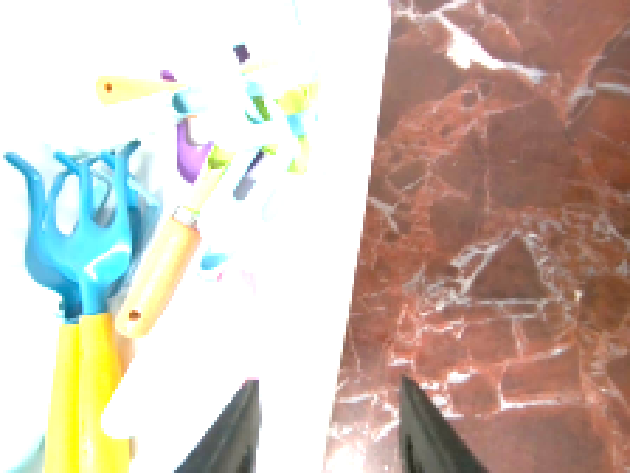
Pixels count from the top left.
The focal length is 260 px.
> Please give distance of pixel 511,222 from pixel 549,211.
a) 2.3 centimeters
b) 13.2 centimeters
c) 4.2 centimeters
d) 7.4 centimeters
a
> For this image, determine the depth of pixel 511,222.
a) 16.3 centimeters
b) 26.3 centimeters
a
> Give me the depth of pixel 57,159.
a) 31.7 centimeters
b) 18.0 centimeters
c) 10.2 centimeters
b
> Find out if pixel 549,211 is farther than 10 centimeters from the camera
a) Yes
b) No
a
